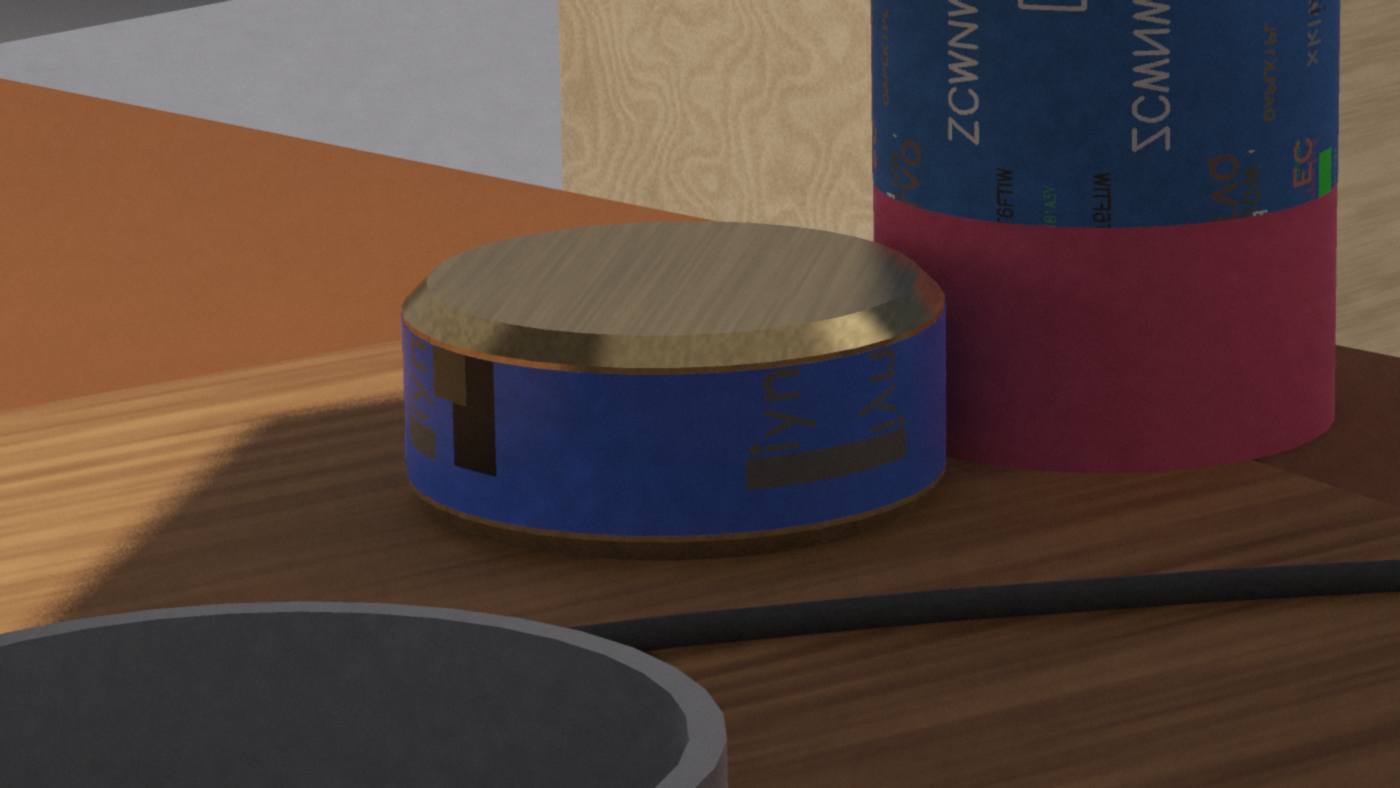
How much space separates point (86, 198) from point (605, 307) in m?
0.270

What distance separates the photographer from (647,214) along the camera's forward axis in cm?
104.3

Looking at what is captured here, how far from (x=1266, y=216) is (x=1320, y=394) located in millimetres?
37

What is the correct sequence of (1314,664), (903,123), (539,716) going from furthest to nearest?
(903,123) → (1314,664) → (539,716)

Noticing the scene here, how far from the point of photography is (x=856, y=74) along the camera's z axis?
2680 millimetres

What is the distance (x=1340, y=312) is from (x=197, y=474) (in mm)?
2088

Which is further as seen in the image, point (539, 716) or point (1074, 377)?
point (1074, 377)

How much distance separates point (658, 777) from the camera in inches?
17.34

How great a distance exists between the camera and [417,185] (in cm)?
107.3

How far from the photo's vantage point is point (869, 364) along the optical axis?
0.812m

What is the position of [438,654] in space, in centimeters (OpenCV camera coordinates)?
(-2.2, 2.2, 45.8)

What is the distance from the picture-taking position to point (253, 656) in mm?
460

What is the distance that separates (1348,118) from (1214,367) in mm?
2052

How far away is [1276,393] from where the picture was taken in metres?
0.862

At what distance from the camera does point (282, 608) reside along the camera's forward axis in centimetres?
46.1

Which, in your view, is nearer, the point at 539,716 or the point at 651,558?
the point at 539,716

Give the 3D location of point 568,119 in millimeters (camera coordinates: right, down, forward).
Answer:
(-69, -145, 2834)

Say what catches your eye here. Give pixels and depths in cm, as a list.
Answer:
- can (674, 389): 80.1 cm
